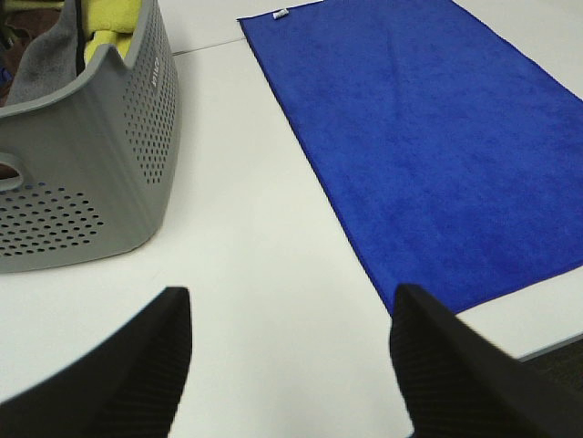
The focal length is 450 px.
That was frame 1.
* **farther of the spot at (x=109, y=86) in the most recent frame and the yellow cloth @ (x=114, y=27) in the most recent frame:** yellow cloth @ (x=114, y=27) in the most recent frame
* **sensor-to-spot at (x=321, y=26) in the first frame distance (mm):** 711
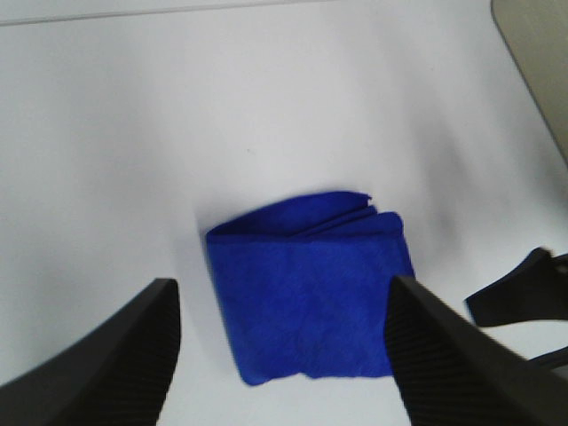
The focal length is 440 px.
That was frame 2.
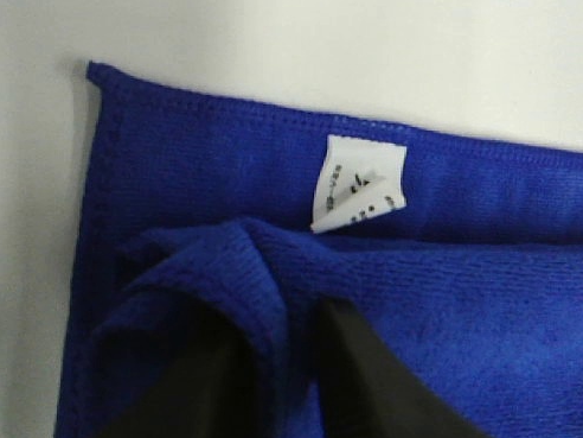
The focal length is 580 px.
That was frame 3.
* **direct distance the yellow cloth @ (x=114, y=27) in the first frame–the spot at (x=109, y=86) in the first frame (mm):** 225
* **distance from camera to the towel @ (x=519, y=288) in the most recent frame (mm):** 147
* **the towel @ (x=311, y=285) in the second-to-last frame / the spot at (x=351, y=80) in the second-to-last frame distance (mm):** 204
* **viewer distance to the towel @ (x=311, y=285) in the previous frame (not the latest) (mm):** 334
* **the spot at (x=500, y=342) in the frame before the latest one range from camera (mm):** 446
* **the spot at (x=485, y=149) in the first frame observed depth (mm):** 503
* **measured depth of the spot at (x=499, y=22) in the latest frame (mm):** 182
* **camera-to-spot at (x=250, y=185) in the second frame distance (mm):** 361
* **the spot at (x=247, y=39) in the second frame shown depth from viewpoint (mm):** 384
